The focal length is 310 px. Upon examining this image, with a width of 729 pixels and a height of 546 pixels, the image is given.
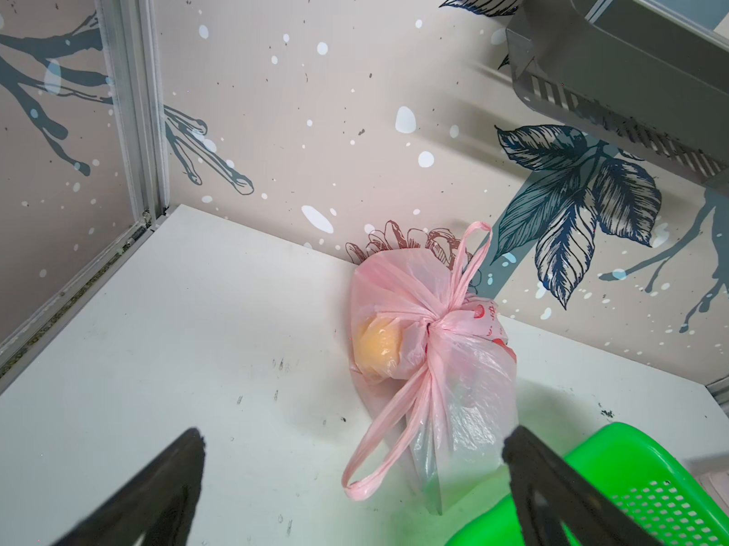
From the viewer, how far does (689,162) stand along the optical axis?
271 millimetres

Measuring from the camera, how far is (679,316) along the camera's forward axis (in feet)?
1.997

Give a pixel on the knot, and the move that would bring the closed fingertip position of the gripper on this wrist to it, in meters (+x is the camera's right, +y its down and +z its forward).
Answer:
(436, 327), offset (0.089, 0.011, 0.276)

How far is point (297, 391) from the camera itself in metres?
0.374

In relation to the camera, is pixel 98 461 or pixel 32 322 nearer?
pixel 98 461

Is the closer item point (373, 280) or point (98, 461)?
point (98, 461)

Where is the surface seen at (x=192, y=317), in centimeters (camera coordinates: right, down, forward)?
(-22.0, 5.3, 38.6)

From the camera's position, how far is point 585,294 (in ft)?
1.950

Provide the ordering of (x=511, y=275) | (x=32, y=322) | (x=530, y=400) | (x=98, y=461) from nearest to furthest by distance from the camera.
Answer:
1. (x=98, y=461)
2. (x=32, y=322)
3. (x=530, y=400)
4. (x=511, y=275)

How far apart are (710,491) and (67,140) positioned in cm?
97.3

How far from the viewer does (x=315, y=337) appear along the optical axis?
0.431 m

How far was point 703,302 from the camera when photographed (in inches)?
22.97

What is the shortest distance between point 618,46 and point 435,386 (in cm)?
30.3

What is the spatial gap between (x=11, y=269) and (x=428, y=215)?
0.535m

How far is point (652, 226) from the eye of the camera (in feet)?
1.643

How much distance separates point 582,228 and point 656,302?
0.235 metres

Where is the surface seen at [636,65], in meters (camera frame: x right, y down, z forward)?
(0.194, -0.139, 0.224)

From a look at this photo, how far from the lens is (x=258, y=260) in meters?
0.486
